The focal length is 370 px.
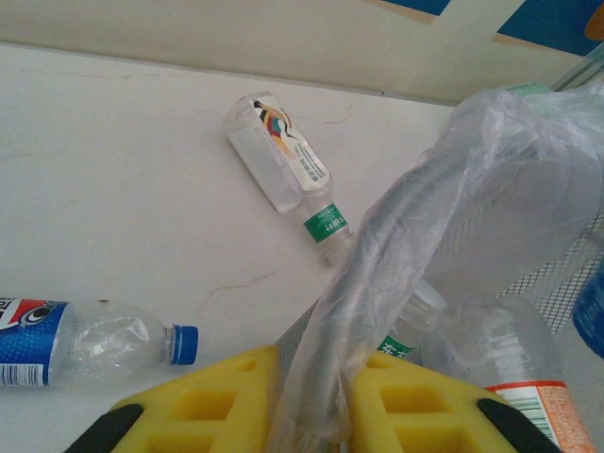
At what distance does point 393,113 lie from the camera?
1.960 ft

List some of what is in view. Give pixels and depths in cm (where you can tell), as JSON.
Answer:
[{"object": "blue-capped bottle", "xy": [90, 344], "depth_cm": 25.8}, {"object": "green-labelled bottle", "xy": [283, 155], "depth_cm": 38.8}, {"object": "clear bag", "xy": [378, 273]}]

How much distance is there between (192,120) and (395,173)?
0.285 meters

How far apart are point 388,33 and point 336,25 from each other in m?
0.086

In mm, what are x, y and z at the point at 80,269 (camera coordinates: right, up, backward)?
(-192, -38, -318)

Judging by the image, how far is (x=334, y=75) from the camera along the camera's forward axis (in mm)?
582

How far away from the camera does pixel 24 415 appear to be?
0.860 ft

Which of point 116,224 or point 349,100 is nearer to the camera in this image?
point 116,224

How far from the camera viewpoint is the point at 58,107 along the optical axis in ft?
1.243

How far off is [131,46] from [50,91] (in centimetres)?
11.8

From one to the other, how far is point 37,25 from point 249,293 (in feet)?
1.227

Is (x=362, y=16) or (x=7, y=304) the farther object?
(x=362, y=16)

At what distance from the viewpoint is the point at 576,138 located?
0.465ft

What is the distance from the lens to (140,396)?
0.066 metres

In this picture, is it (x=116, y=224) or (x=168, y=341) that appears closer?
(x=168, y=341)

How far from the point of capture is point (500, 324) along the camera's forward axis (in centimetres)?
18.6

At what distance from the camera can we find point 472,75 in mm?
664

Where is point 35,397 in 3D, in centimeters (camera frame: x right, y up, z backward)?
(-19.5, -12.6, -26.8)
